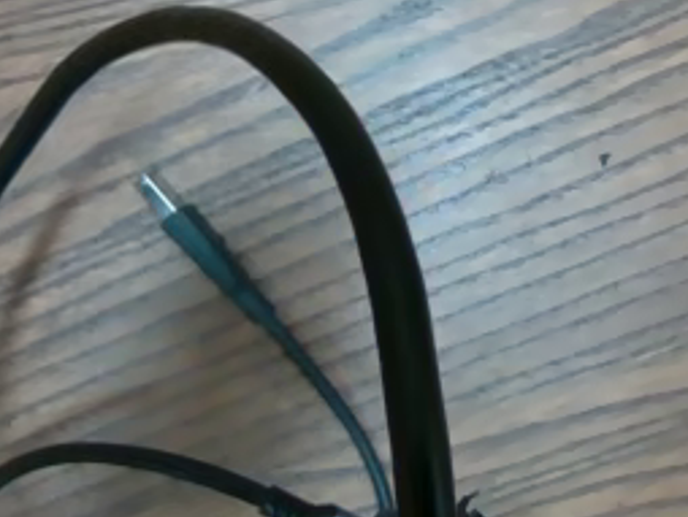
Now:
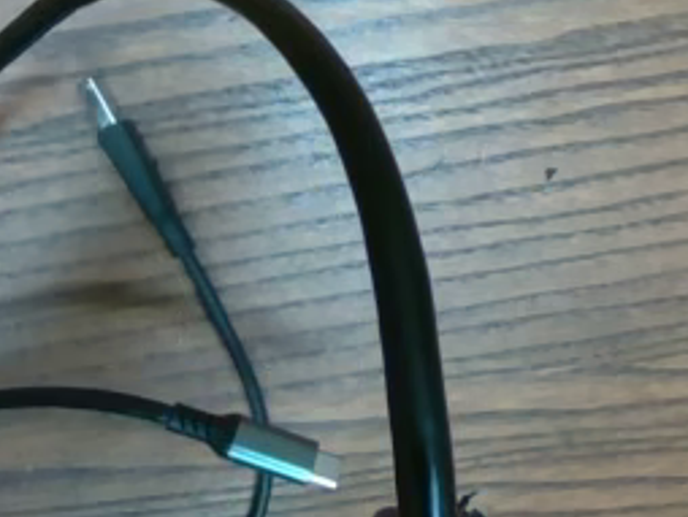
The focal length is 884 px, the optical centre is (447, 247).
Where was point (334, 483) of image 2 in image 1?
hidden
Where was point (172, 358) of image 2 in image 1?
[277, 419]
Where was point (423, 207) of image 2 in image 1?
[486, 221]
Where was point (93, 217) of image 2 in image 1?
[177, 302]
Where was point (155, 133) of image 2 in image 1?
[216, 211]
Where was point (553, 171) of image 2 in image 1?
[607, 156]
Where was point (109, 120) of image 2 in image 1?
[170, 208]
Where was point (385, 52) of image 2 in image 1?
[414, 82]
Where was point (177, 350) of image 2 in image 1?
[280, 410]
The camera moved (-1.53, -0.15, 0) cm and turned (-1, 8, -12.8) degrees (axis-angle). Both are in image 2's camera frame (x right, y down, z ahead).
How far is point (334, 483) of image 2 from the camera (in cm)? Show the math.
In image 1: hidden, so can't triangulate
Depth ≈ 24.5 cm
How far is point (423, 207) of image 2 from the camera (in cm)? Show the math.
In image 1: (486, 221)
Lens distortion: small
With the camera's turn undone = (486, 221) rotated by (1, -8, 12.8) degrees = (370, 201)
Shift in x = 370 - 423 = -53 px
Pixels from centre = 370 - 447 = -77 px
Depth = (focal length · move right - pixels from centre · move ahead) / shift = (884 · (-1.53) - (-77) · 0) / (-53) = (-1352.52 - 0) / (-53) = -1352.52 / (-53) = 25.5 cm
